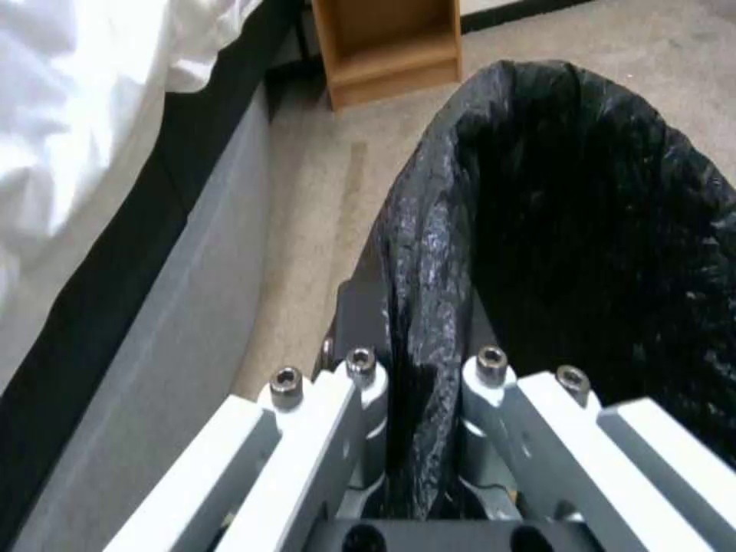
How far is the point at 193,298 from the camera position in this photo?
505 millimetres

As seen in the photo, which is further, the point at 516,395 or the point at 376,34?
the point at 376,34

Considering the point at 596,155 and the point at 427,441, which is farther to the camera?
the point at 596,155

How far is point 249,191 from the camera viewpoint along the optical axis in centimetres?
72.4

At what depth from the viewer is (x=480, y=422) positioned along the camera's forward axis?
3.48 inches

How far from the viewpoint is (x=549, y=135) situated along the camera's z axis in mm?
171

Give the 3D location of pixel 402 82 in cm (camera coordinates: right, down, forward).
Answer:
(11.1, -43.4, 112.6)

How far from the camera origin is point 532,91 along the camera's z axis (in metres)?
0.158

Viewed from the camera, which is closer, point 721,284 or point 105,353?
point 721,284

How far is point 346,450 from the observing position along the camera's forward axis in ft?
0.264

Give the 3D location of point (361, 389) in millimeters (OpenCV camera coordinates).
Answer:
(-1, 21, 90)

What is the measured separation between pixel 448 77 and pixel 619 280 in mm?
999

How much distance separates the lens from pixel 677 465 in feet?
0.208

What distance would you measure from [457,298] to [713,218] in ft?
0.557

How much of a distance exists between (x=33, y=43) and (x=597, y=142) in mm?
378

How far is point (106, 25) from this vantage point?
330 millimetres

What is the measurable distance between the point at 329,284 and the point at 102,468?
0.407 metres
